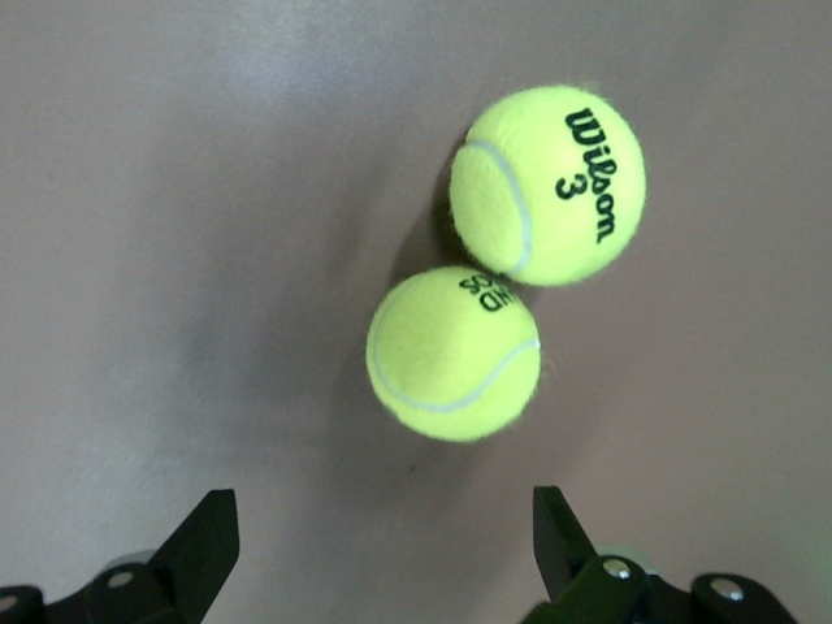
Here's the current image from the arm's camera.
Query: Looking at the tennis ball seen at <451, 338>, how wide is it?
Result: approx. 6.6 cm
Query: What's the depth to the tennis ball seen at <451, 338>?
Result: approx. 17.2 cm
